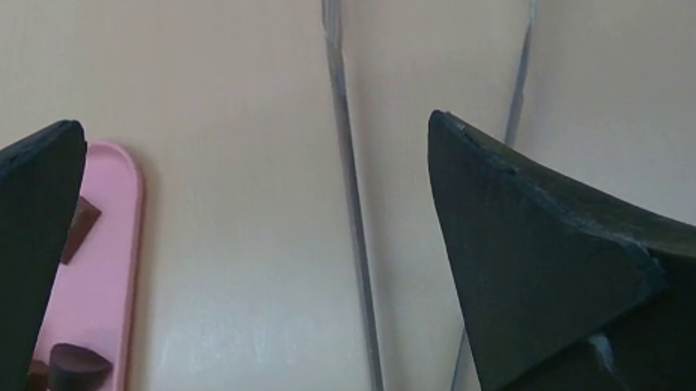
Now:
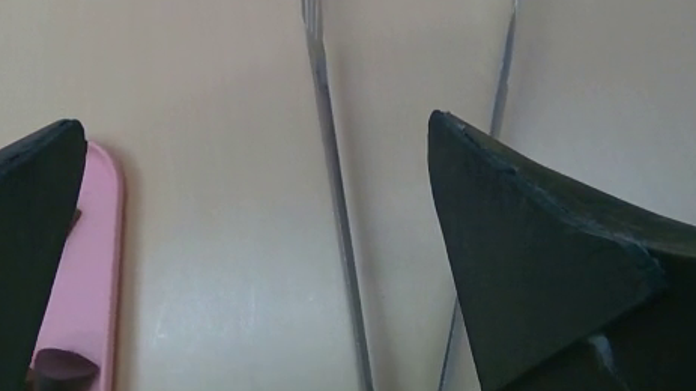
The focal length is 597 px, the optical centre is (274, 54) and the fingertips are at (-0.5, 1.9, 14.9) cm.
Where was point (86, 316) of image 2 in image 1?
[101, 314]
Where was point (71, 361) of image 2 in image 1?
[86, 357]
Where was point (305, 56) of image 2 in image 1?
[325, 64]
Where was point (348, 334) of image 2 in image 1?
[361, 350]
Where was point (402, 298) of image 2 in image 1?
[417, 320]
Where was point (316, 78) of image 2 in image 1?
[334, 87]
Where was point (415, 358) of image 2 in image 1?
[428, 374]
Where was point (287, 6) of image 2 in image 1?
[308, 17]
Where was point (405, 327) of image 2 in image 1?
[419, 346]
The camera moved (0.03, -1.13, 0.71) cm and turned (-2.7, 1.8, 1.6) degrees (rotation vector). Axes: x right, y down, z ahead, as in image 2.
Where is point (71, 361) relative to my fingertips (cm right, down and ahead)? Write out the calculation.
In image 1: (86, 357)
Lens distortion: small
Corrected for the turn = (86, 357) rotated by (2.7, -1.8, -1.6) degrees = (78, 331)
Disparity in y = 331 - 361 = -30 px
Pixels from centre = 331 - 54 = 277 px
Depth = (focal length * move down - pixels from centre * move ahead) / disparity = (597 * (-1.13) - 277 * 0.71) / (-30) = (-674.61 - 196.67) / (-30) = -871.28 / (-30) = 29.0 cm
Right of the camera: about -10.1 cm
Down from the camera: about 15.1 cm
From the fingertips = (right, down, depth) - fingertips = (-10.1, 15.1, 29.0) - (-0.5, 1.9, 14.9) = (-9.6, 13.2, 14.1) cm
Between the fingers? no
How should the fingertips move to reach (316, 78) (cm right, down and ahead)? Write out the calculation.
In image 1: (334, 87)
Lens distortion: small
Corrected for the turn = (334, 87) rotated by (2.7, -1.8, -1.6) degrees = (316, 57)
Disparity in y = 57 - 78 = -21 px
Pixels from centre = 57 - 54 = 3 px
Depth = (focal length * move down - pixels from centre * move ahead) / disparity = (597 * (-1.13) - 3 * 0.71) / (-21) = (-674.61 - 2.13) / (-21) = -676.74 / (-21) = 32.2 cm
Right of the camera = (x - centre x) * depth / focal length = (316 - 274) * 32.2 / 597 = 2.3 cm
Down from the camera = (y - centre y) * depth / focal length = (78 - 54) * 32.2 / 597 = 1.3 cm
From the fingertips = (right, down, depth) - fingertips = (2.3, 1.3, 32.2) - (-0.5, 1.9, 14.9) = (2.8, -0.6, 17.3) cm
Between the fingers? no
